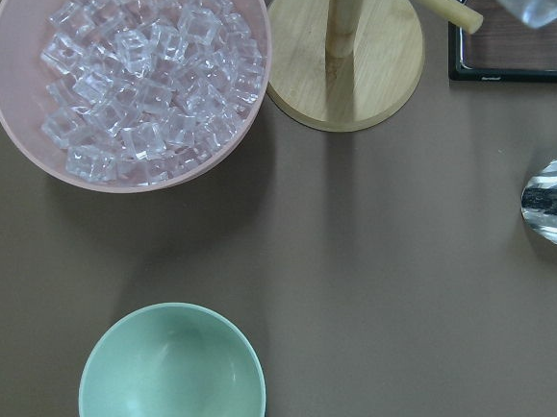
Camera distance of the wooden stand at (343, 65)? 391mm
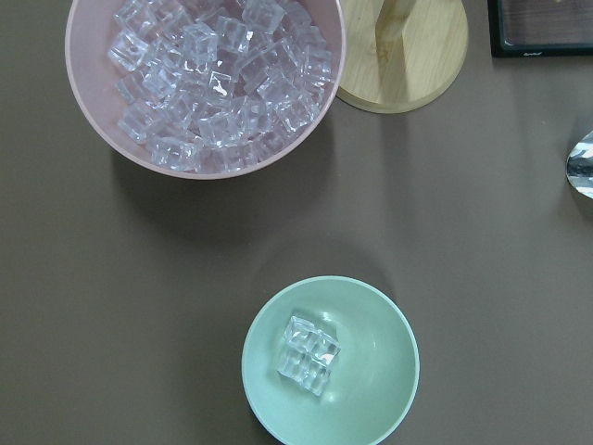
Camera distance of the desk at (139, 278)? 387mm
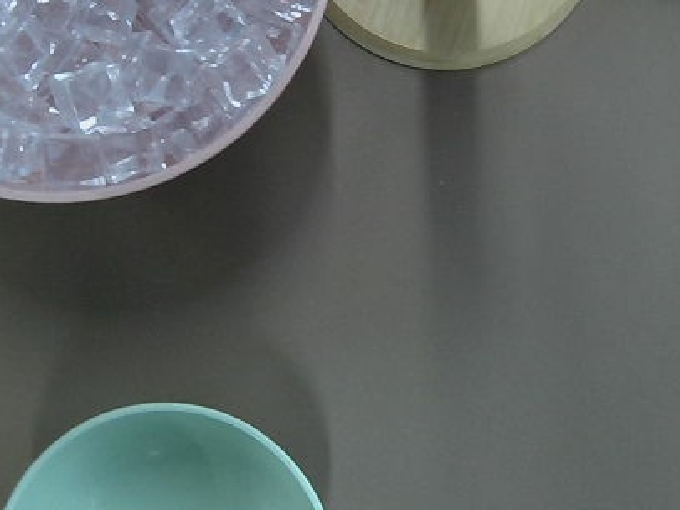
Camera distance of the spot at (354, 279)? 367mm
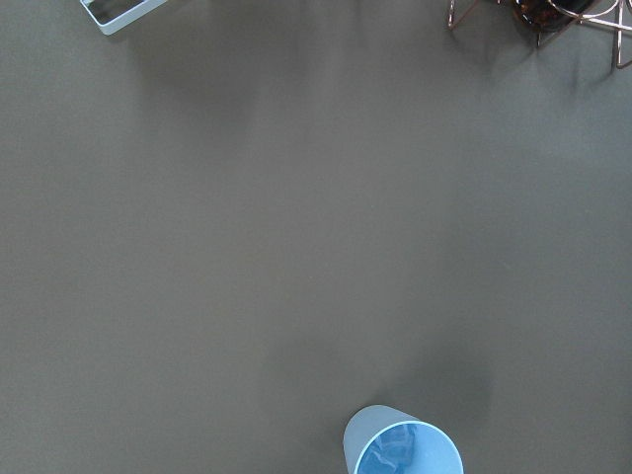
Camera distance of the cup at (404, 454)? 367mm
